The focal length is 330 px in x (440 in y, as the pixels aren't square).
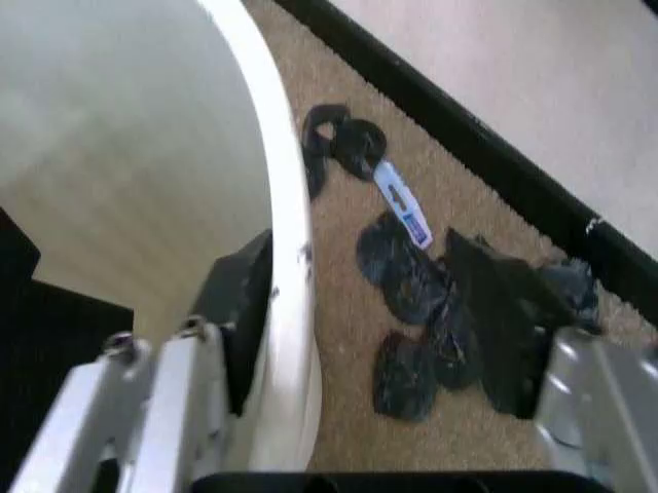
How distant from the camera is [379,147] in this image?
40.6cm

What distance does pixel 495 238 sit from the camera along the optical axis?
14.14 inches

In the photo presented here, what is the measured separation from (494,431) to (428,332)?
8.8 cm

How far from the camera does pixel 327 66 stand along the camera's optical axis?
0.45m

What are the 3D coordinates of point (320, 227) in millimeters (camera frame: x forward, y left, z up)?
(388, 6, 18)

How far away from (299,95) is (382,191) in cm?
15.4

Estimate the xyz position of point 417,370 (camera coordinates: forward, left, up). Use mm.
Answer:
(332, -93, -91)

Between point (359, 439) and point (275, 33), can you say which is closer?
point (359, 439)

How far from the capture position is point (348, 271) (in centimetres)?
37.0

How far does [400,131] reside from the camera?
409 millimetres

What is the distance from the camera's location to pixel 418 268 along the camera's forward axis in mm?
360

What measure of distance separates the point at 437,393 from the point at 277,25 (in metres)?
0.42

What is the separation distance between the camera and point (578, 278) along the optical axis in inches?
12.99

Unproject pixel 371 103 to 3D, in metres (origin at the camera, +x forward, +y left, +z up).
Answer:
(0.426, -0.060, 0.140)

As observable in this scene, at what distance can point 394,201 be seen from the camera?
1.265 feet

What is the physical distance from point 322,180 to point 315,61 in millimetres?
141

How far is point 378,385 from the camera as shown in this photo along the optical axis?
33.3cm

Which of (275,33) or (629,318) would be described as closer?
(629,318)

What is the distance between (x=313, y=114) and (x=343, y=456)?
30.3 centimetres

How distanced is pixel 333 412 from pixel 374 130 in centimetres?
25.1
